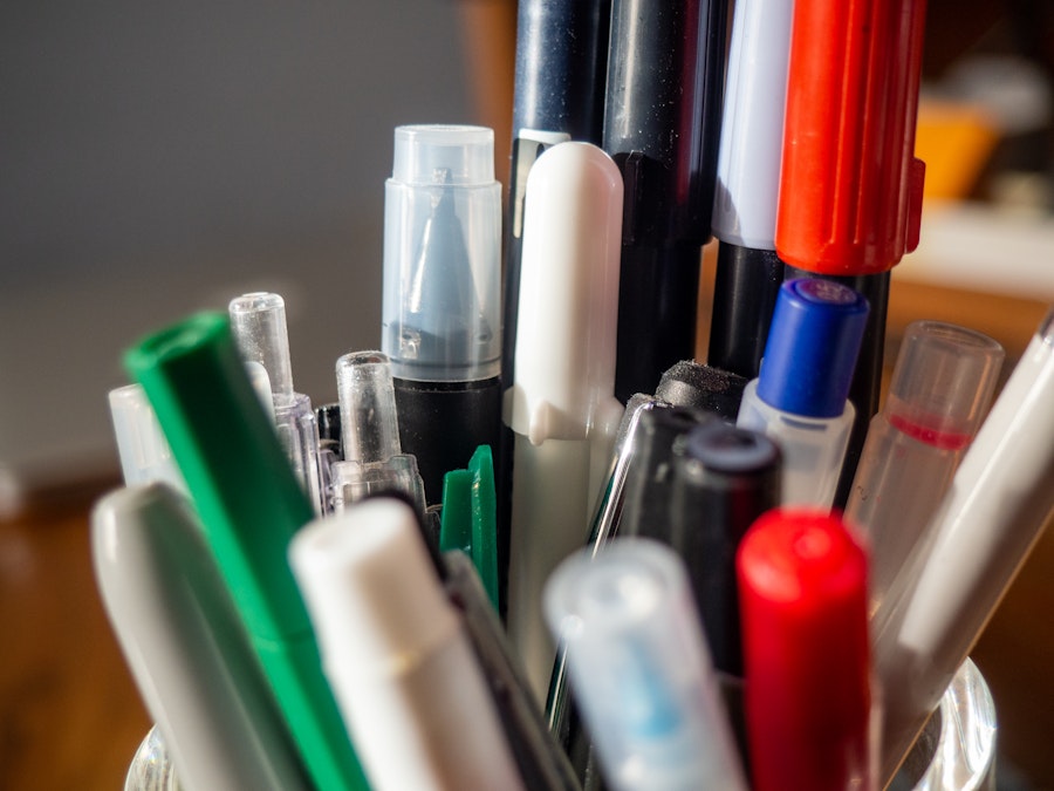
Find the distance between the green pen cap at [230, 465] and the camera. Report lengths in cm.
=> 12.4
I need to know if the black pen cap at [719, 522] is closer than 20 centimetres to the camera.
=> yep
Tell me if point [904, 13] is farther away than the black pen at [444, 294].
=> nope
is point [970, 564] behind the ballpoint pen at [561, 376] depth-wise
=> nope
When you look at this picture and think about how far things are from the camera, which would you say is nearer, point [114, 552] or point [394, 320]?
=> point [114, 552]
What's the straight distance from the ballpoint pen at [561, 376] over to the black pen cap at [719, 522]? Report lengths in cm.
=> 4.9
